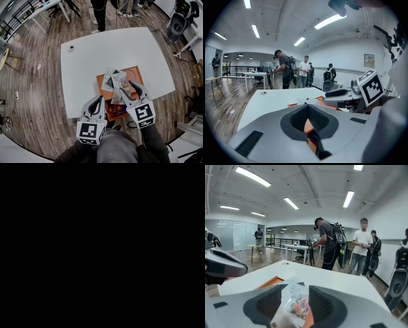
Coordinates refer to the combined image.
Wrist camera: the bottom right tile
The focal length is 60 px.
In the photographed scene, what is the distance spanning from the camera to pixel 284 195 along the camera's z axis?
3112 millimetres

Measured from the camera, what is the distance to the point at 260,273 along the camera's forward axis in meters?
0.335

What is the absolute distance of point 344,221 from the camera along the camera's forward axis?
3.835 m

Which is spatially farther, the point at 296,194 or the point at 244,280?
the point at 296,194

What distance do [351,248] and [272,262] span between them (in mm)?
5022

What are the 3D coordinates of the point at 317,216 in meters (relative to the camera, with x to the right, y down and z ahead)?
(0.773, -2.045, 4.300)

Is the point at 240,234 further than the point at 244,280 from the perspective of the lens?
Yes

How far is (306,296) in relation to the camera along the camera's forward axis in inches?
5.38

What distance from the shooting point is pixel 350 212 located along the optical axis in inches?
141.39

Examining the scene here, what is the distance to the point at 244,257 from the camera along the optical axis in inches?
89.79

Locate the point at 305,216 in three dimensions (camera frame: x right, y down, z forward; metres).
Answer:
(-0.004, -2.124, 4.498)

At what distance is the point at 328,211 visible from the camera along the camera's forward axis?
4039 mm

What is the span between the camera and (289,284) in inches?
6.79

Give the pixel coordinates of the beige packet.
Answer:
[284, 325]

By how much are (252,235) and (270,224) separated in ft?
6.224

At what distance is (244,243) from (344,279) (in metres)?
6.066

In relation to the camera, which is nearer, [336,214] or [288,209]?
[336,214]

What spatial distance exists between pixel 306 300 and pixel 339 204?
4599 mm
